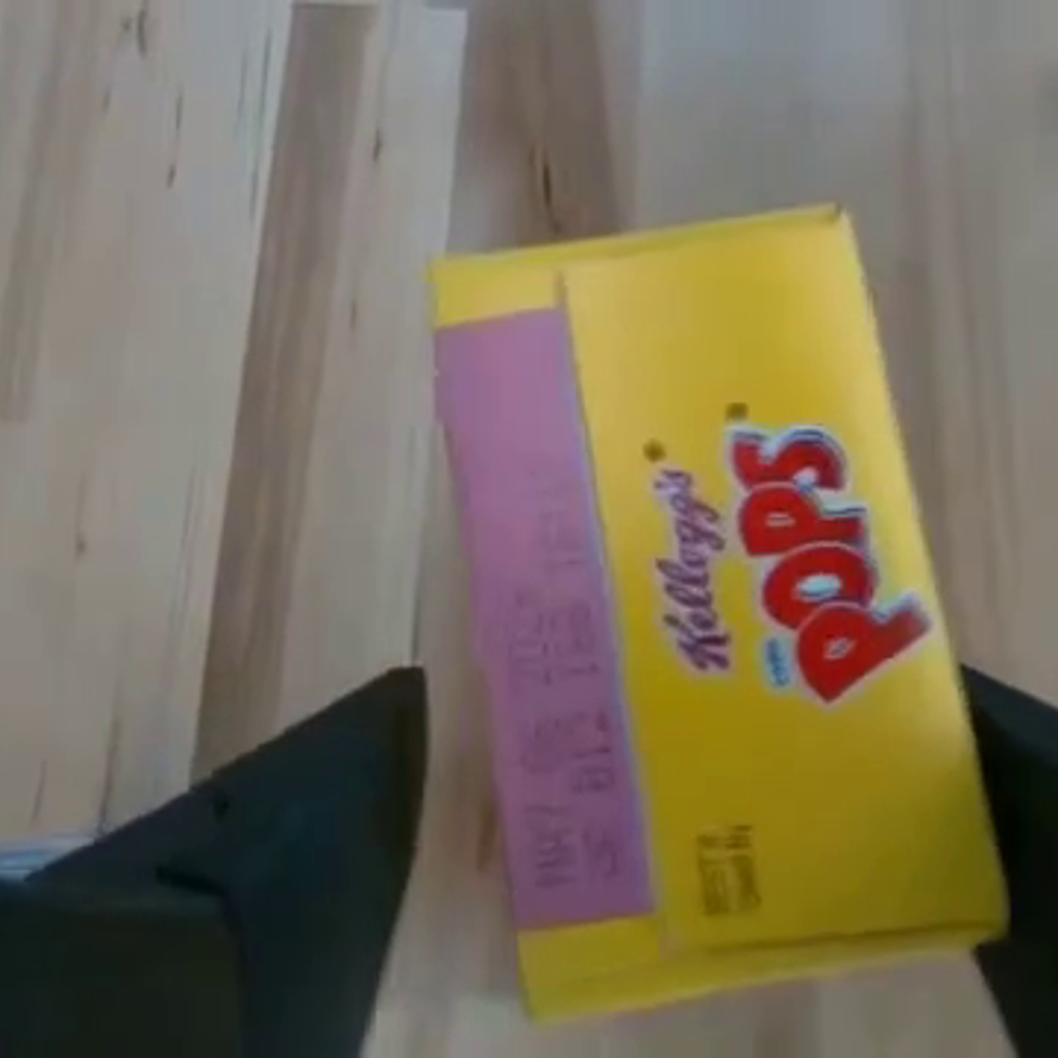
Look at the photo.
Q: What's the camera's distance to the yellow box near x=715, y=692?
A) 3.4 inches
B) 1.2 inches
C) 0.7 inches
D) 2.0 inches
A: A)
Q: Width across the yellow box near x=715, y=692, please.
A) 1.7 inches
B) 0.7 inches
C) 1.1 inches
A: A)
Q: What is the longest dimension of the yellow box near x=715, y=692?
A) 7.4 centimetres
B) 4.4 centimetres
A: A)
